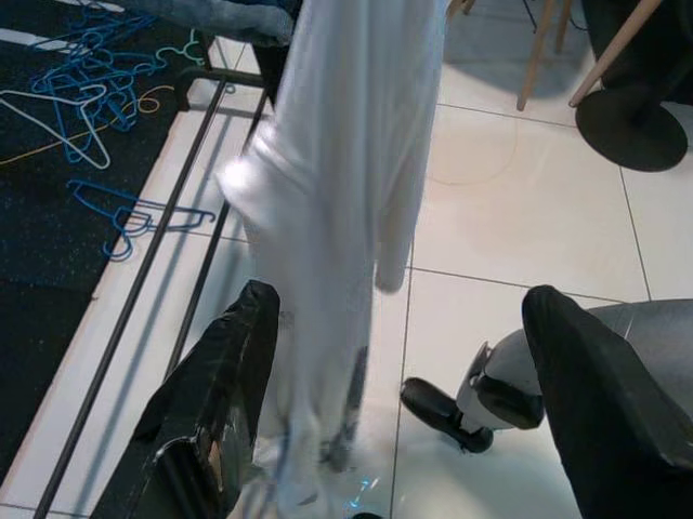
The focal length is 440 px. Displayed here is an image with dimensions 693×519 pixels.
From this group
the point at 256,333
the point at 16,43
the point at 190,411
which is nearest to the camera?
the point at 190,411

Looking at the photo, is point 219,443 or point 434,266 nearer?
point 219,443

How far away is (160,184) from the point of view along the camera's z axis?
103.0 centimetres

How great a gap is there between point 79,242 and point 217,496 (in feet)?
3.375

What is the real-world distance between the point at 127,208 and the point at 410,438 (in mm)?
787

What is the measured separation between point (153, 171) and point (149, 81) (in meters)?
0.304

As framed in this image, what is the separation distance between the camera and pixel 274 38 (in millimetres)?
508

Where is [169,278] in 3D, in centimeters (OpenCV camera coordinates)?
(-38.4, 4.4, 92.1)

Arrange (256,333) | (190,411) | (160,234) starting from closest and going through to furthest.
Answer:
1. (190,411)
2. (256,333)
3. (160,234)

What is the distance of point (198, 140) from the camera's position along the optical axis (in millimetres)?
990

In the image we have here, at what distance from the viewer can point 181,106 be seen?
1144mm

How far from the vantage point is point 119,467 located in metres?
0.062

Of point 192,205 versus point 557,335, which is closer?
point 557,335

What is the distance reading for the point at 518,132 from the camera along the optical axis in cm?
132.6

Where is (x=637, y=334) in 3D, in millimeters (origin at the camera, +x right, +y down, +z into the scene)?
(205, 55, 310)

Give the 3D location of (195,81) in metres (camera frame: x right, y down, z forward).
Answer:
(-0.429, -0.487, 1.200)

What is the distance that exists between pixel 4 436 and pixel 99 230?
42.0 centimetres

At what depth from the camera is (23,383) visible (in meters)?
0.784

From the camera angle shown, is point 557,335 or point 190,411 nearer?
point 190,411

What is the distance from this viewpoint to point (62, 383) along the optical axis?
79.6cm

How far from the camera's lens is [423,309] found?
968 mm

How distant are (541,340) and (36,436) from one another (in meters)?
0.928

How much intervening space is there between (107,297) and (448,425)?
72.1 cm
